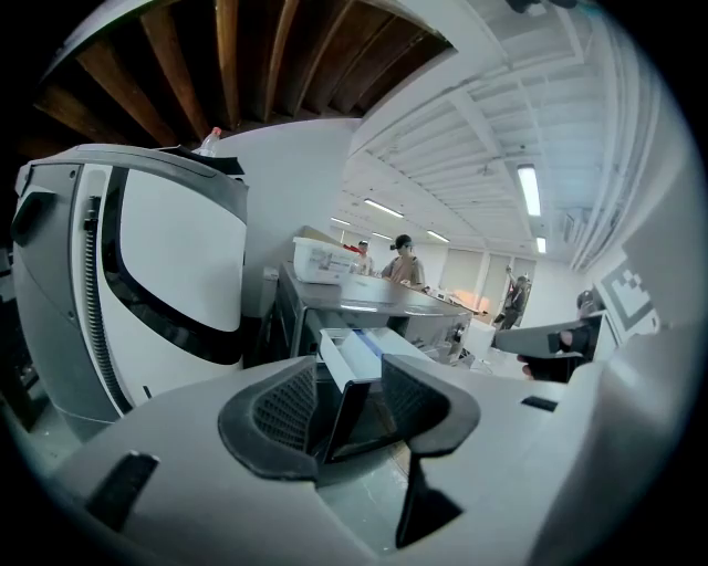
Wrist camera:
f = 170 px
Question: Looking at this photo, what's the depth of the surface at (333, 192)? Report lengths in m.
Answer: approximately 1.62 m

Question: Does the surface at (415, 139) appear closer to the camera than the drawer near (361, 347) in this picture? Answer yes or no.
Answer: no

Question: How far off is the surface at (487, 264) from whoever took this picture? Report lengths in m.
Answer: approximately 4.62 m

